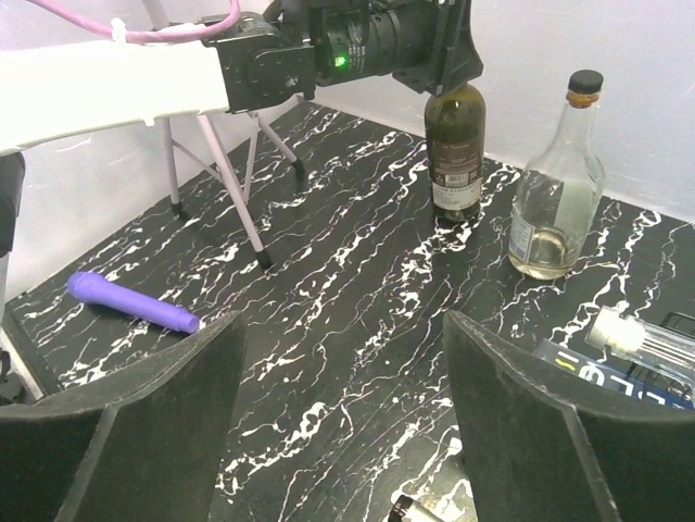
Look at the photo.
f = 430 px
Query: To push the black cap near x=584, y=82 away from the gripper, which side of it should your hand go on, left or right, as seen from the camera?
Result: left
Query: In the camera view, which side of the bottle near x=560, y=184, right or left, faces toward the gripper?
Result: left
